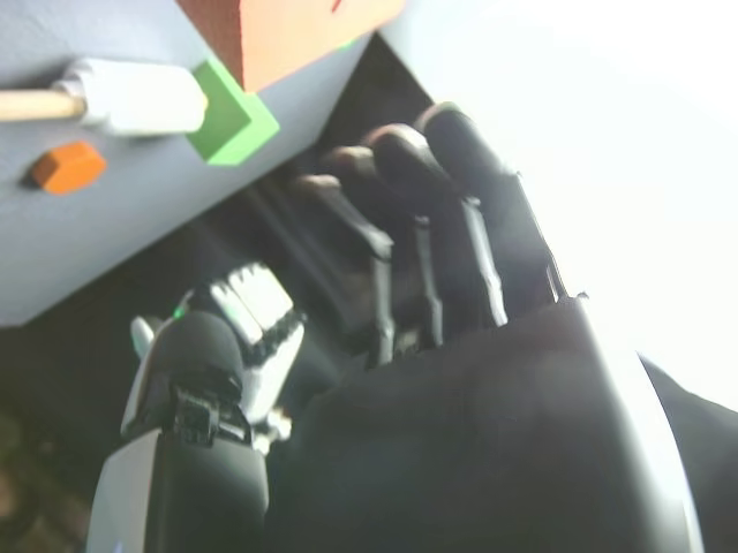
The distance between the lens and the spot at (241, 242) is 86 centimetres.
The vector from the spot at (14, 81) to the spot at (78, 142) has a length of 10 centimetres.
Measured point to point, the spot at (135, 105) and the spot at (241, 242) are 63 centimetres apart.
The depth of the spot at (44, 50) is 21 centimetres.
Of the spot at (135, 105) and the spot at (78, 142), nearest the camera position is the spot at (135, 105).
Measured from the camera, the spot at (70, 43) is 22 centimetres away.
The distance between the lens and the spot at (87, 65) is 24 centimetres.
